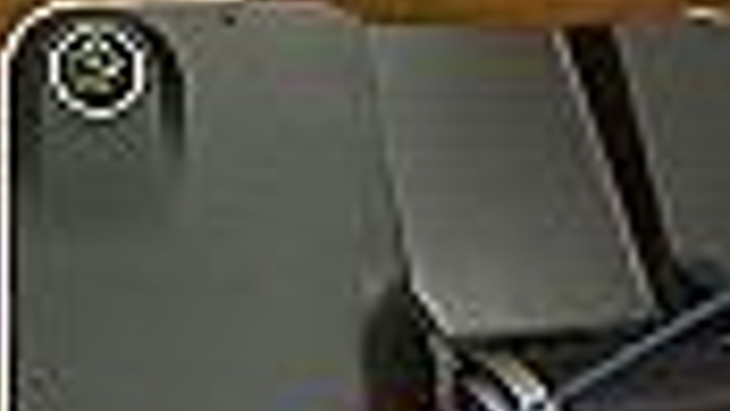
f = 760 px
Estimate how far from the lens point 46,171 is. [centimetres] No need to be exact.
42 centimetres
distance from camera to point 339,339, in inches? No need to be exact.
17 inches
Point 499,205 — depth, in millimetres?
538 millimetres
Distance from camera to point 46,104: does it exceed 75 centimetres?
No
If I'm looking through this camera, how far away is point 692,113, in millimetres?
579 millimetres
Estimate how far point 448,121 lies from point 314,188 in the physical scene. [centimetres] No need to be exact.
13 centimetres
